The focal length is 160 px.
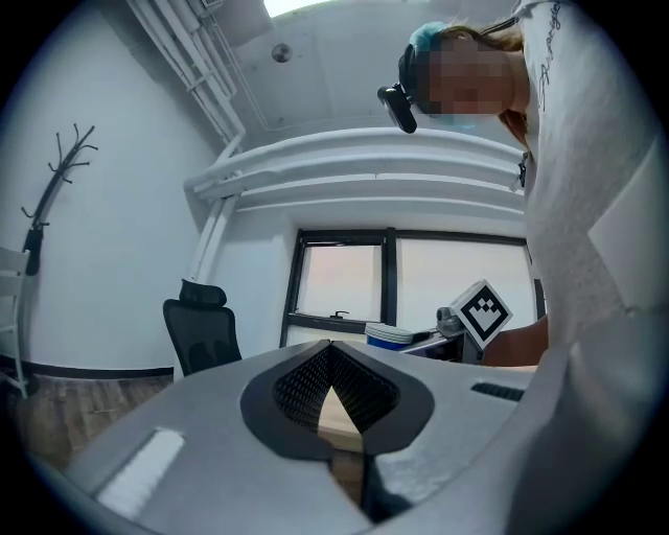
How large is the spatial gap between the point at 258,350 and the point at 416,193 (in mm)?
1720

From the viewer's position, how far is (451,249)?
48.18 inches

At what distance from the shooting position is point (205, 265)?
113.4 cm

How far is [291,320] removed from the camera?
4.294ft

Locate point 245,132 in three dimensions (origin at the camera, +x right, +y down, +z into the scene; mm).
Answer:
(-941, -1445, 1303)

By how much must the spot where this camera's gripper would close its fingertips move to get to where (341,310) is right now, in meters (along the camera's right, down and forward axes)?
(0.078, 0.345, 1.187)

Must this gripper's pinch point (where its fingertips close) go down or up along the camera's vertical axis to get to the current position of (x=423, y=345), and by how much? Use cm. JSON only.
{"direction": "down", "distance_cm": 4.9}

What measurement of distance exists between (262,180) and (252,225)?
1.484 feet

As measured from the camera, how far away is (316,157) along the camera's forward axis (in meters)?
1.079

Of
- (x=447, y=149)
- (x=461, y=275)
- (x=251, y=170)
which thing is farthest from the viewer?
(x=251, y=170)

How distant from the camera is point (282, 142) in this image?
34.80 inches

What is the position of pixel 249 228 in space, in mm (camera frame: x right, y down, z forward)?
(-786, -341, 1405)

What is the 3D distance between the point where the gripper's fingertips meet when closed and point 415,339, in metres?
0.152

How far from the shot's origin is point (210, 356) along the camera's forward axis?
0.649 metres

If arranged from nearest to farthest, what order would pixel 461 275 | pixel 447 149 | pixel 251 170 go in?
pixel 447 149 < pixel 461 275 < pixel 251 170

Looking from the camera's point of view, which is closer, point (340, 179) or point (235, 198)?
point (340, 179)

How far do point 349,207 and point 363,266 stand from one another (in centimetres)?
52.0

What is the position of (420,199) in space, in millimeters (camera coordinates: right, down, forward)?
(711, -515, 1106)

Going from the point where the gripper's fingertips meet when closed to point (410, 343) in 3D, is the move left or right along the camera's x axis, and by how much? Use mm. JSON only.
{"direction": "right", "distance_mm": 102}

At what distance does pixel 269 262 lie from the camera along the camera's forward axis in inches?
48.20

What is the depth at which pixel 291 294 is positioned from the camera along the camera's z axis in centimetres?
136.3

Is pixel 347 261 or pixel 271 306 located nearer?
pixel 271 306

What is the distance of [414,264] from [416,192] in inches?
23.76

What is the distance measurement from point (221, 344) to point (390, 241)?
1.434m

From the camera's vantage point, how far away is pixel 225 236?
4.785 feet

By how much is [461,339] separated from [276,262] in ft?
4.040

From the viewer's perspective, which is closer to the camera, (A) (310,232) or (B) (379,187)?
(B) (379,187)
